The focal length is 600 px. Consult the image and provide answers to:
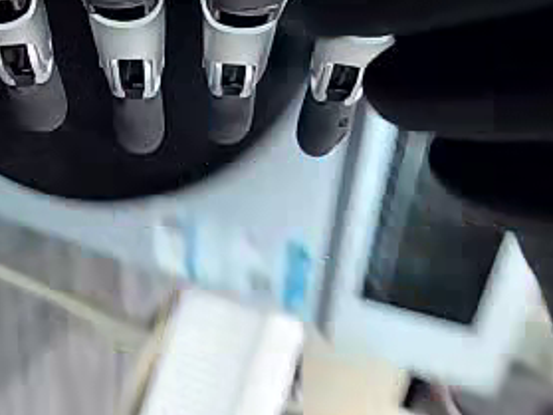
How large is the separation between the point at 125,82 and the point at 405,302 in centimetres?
33.5

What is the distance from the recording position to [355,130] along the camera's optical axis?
1.253 ft

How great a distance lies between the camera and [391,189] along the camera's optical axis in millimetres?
397

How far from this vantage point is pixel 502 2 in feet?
0.230

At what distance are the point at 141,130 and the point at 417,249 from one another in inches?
10.81

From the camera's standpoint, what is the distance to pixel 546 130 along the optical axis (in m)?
0.083

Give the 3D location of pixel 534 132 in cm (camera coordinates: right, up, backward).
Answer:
(3.5, 1.0, -8.4)

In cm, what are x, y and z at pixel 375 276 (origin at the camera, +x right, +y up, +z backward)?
(7.2, -5.0, -43.9)

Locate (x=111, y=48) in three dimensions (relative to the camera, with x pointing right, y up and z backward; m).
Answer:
(-0.037, 0.036, -0.134)

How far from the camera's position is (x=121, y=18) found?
122mm

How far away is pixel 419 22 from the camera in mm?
75

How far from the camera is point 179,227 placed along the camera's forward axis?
0.508 metres

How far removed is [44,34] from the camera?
0.131 meters

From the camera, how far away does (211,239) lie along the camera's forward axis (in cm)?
49.8
